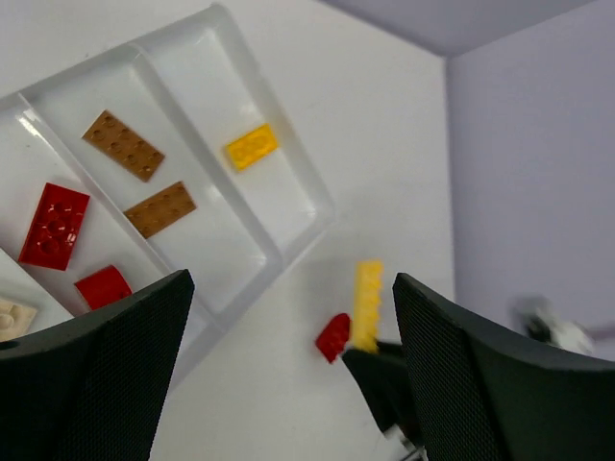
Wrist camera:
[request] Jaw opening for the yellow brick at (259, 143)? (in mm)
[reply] 30 mm
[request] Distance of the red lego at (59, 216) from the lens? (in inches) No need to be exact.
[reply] 11 in
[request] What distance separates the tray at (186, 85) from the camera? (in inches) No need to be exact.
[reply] 15 in
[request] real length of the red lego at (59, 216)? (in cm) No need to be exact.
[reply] 6 cm
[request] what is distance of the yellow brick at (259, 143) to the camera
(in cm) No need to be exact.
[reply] 41 cm
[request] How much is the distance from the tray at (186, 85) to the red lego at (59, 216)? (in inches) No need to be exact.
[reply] 7 in
